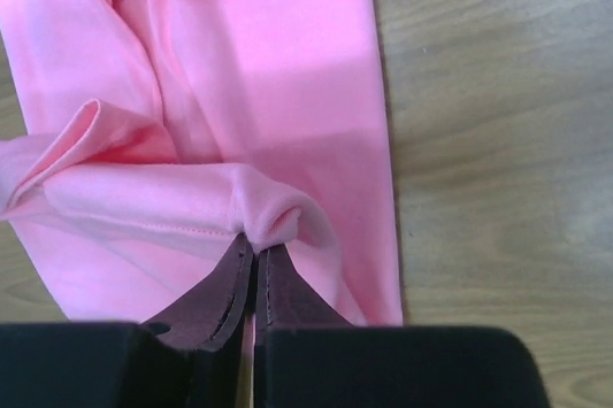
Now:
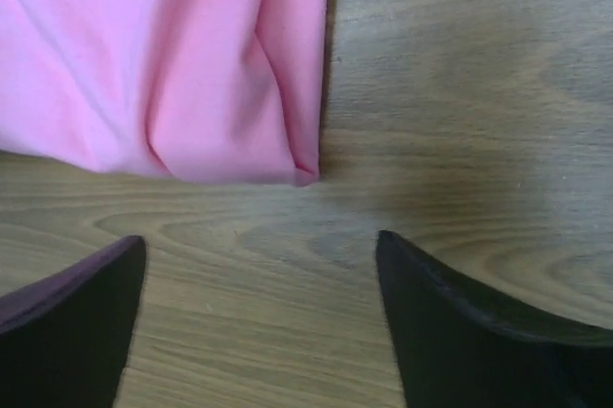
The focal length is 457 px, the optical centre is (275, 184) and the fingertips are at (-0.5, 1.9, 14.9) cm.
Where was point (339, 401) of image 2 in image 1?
out of view
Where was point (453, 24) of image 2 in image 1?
[505, 204]
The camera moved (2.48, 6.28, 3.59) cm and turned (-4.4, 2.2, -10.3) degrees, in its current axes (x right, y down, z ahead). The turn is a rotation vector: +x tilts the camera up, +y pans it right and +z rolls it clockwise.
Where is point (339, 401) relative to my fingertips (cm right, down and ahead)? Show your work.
Match in image 1: out of view, so can't triangulate
Depth by eye ≈ 21.0 cm
Right of the camera = (x − centre x) × depth ÷ focal length = (339 − 275) × 21.0 ÷ 457 = 2.9 cm
Down from the camera = (y − centre y) × depth ÷ focal length = (401 − 184) × 21.0 ÷ 457 = 10.0 cm
From the fingertips = (right, down, depth) − fingertips = (2.9, 10.0, 21.0) − (-0.5, 1.9, 14.9) = (3.4, 8.1, 6.1) cm
Between the fingers? no
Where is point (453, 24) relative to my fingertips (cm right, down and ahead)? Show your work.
Match in image 1: (505, 204)
Lens distortion: small
Corrected for the turn = (505, 204) rotated by (4.4, -2.2, 10.3) degrees = (479, 207)
Disparity in y = 207 − 24 = 183 px
Pixels from centre = 207 − 184 = 23 px
Depth = (focal length × move down − pixels from centre × move ahead) ÷ disparity = (457 × 6.28 − 23 × 3.59) ÷ 183 = (2869.96 − 82.57) ÷ 183 = 2787.39 ÷ 183 = 15.2 cm
Right of the camera = (x − centre x) × depth ÷ focal length = (453 − 275) × 15.2 ÷ 457 = 5.9 cm
Down from the camera = (y − centre y) × depth ÷ focal length = (24 − 184) × 15.2 ÷ 457 = -5.3 cm
From the fingertips = (right, down, depth) − fingertips = (5.9, -5.3, 15.2) − (-0.5, 1.9, 14.9) = (6.4, -7.2, 0.3) cm
Between the fingers? no
